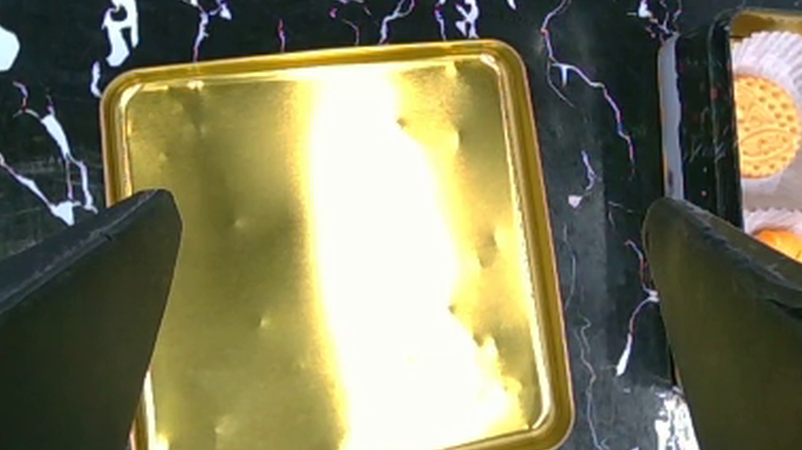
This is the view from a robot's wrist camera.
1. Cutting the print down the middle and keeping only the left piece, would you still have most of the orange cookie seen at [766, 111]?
no
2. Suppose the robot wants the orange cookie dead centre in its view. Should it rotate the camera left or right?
right
